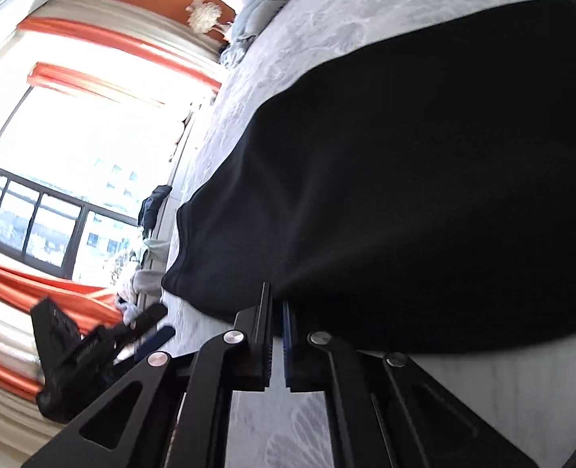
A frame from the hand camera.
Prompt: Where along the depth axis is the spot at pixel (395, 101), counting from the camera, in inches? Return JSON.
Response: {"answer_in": 5.1}

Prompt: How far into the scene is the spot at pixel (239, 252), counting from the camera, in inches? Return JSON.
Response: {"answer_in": 9.0}

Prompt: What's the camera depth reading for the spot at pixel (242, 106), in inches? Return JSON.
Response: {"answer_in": 17.4}

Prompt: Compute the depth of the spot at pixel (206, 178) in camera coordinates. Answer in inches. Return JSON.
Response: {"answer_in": 18.2}

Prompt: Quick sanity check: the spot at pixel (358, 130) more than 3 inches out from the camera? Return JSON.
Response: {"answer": true}

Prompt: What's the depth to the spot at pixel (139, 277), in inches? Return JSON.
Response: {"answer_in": 44.9}

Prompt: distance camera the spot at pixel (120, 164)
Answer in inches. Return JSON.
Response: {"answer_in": 70.5}

